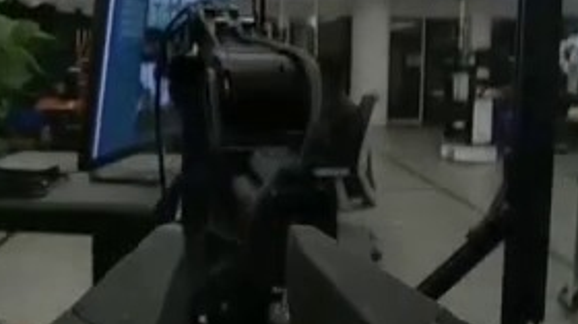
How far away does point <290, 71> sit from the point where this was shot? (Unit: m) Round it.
About 0.49 metres.
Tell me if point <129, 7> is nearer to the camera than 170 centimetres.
yes
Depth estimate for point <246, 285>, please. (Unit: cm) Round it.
I'd estimate 48 centimetres.
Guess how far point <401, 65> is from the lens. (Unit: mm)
It's roughly 5685 millimetres from the lens.
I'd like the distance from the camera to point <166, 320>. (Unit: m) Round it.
Somewhere near 0.08 metres.
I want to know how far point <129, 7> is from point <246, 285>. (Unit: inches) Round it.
Roughly 28 inches in a straight line.
